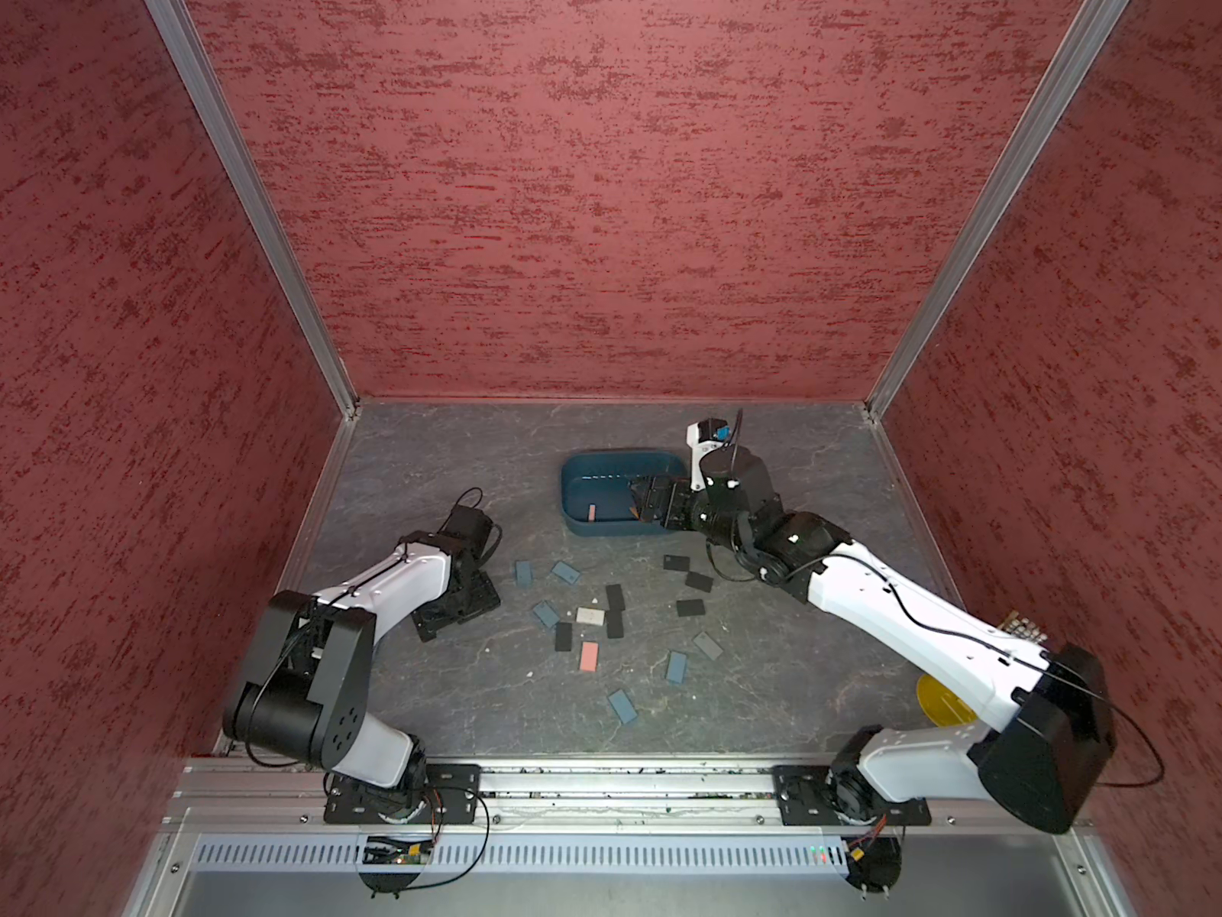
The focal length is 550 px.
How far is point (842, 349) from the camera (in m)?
1.154
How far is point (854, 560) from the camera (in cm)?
51.9
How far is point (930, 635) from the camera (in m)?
0.460
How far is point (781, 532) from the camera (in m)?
0.575
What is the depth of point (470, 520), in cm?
76.8
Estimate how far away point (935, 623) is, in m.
0.468
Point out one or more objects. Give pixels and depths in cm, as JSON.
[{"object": "grey eraser tilted", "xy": [702, 640], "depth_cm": 89.1}, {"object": "pink eraser", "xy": [589, 650], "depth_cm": 88.1}, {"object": "blue eraser", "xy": [677, 662], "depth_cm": 86.6}, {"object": "blue eraser", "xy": [546, 615], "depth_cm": 91.7}, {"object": "blue eraser tilted top", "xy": [564, 571], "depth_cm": 96.9}, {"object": "black eraser", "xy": [614, 592], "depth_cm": 94.8}]
